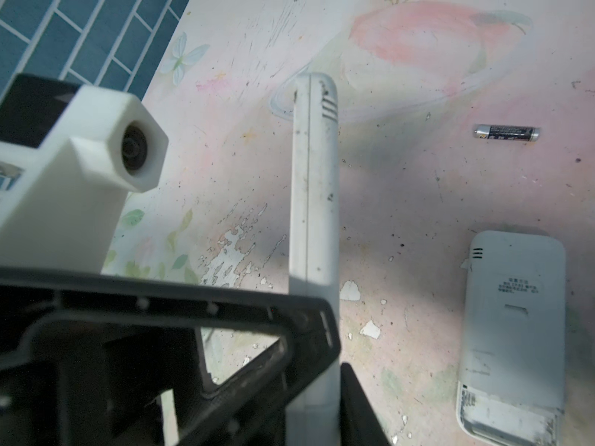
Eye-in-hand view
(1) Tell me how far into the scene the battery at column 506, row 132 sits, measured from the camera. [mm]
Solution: Roughly 200 millimeters.
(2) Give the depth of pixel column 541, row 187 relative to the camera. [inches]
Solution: Roughly 7.3 inches.
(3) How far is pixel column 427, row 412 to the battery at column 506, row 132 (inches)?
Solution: Roughly 8.6 inches.
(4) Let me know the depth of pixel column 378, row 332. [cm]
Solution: Roughly 20.9 centimeters.
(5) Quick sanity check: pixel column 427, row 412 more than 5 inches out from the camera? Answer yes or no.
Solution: Yes.
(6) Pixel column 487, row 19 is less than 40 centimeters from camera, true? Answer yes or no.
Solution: Yes.
